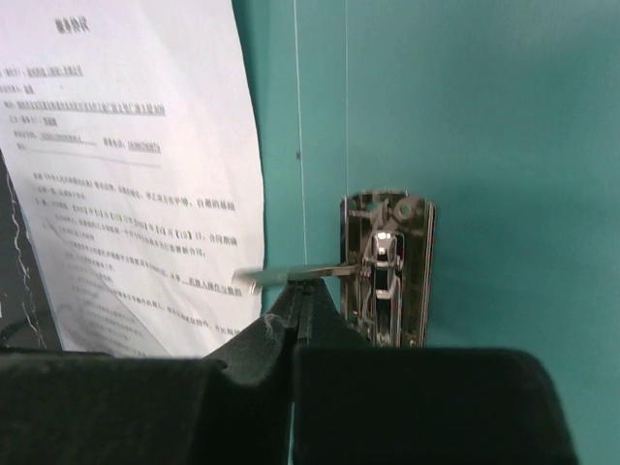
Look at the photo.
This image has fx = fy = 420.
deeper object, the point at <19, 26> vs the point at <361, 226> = point at <19, 26>
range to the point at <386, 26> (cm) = 14
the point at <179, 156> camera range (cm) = 20
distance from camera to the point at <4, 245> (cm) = 33
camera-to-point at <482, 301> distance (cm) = 15
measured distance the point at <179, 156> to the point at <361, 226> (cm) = 10
